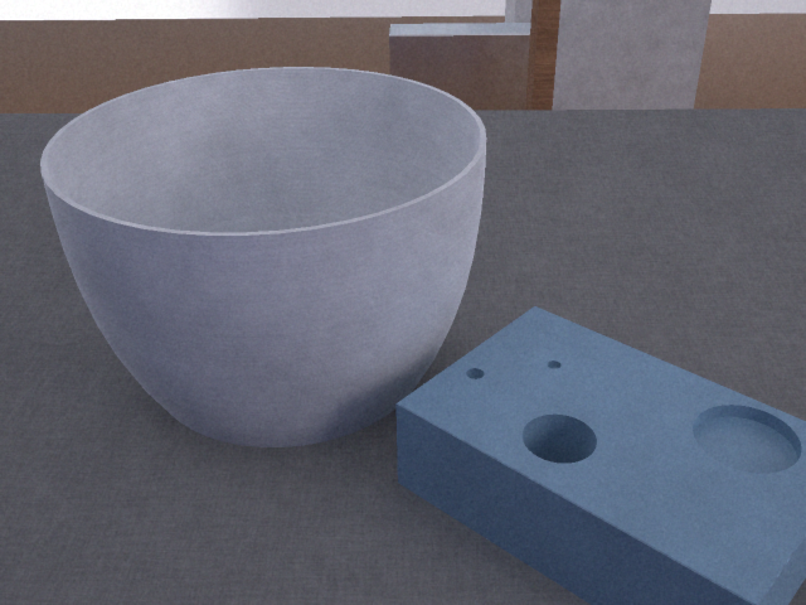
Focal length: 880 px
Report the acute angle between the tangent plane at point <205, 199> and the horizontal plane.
roughly 79°
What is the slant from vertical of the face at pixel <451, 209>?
roughly 1°
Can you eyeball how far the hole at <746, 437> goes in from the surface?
roughly 0.3 inches
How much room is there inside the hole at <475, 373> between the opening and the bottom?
roughly 0.2 inches
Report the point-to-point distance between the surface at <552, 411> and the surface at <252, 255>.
roughly 6.2 inches
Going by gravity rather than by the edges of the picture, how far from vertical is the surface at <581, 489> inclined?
roughly 90°
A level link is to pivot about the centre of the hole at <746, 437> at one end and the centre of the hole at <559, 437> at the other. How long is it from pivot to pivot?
roughly 3.3 inches
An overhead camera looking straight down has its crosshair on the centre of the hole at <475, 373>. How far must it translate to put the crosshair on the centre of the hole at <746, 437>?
roughly 5.1 inches
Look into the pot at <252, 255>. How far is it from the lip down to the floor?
roughly 5.6 inches
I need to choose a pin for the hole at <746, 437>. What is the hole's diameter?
roughly 1.8 inches
